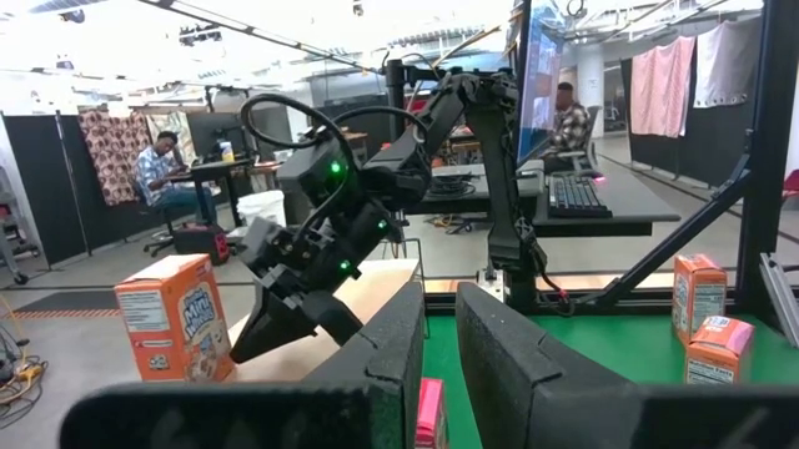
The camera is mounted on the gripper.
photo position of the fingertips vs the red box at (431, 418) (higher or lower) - Higher.
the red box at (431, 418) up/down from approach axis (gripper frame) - 213 millimeters down.
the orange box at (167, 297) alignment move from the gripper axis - 201 millimeters left; 108 millimeters down.
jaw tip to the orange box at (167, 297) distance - 296 millimeters.
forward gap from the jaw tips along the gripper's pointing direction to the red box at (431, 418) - 170 millimeters.
